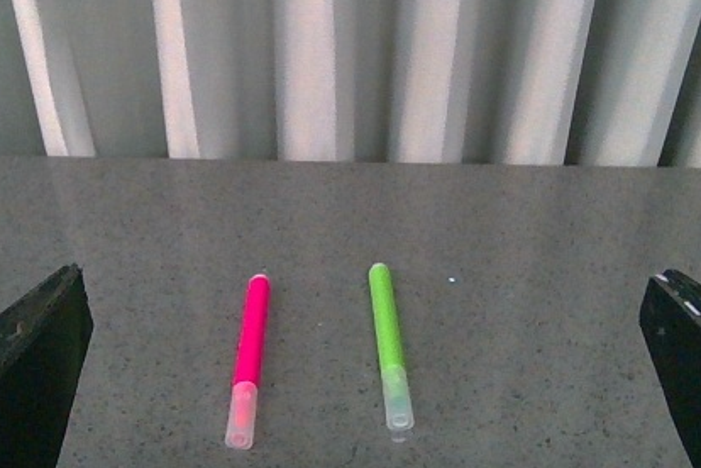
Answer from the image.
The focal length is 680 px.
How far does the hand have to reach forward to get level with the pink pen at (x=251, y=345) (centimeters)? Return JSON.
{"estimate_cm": 23.1}

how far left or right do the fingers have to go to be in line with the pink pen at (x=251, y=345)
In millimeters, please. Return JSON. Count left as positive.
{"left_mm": 39}

